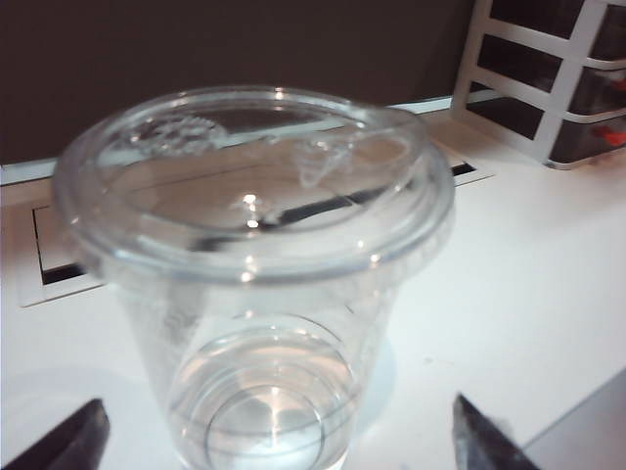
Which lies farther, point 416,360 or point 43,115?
point 43,115

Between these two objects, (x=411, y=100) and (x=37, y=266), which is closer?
(x=37, y=266)

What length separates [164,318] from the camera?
25.7 centimetres

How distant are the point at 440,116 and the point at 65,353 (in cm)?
48.6

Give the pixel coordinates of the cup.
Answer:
[259,285]

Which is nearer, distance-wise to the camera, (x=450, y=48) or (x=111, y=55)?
(x=111, y=55)

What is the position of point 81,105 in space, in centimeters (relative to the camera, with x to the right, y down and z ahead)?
(-18.7, -10.2, 34.8)

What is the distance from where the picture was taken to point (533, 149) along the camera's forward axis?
1.566 feet

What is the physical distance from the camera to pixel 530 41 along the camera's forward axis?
448mm

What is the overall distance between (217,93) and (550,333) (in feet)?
1.060

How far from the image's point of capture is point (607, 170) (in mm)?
468

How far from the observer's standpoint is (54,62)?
32.1 centimetres

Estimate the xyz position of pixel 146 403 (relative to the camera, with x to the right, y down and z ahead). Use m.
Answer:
(-0.083, 0.080, 0.212)

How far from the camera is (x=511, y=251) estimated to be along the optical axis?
337 mm

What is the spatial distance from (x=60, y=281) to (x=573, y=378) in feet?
0.997

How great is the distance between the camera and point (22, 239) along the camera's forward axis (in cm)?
30.5

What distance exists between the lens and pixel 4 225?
0.315 m

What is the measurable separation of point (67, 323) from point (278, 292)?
0.390 feet
